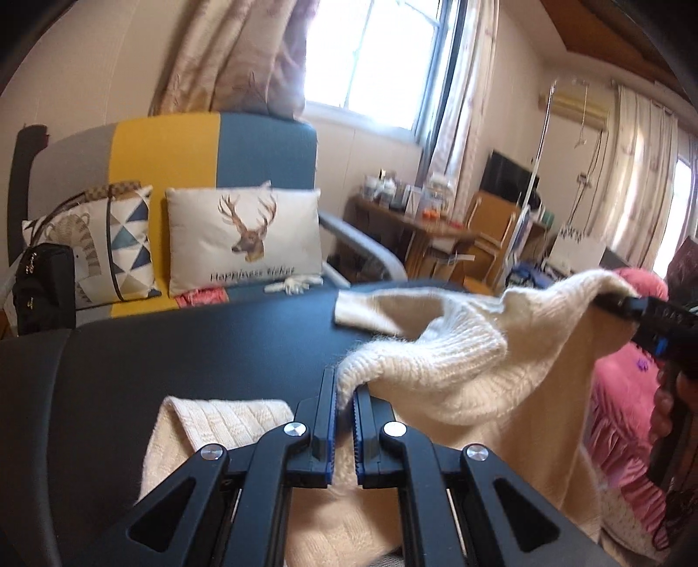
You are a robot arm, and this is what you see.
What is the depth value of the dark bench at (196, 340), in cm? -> 32.7 centimeters.
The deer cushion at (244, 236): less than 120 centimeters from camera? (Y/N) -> Y.
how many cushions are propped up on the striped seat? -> two cushions
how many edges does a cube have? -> twelve edges
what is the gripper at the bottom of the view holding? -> it's pinching a cream knit garment between its jaws.
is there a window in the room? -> yes, there's a bright window behind the seat.
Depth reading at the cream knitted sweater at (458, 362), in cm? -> 12.3 centimeters.
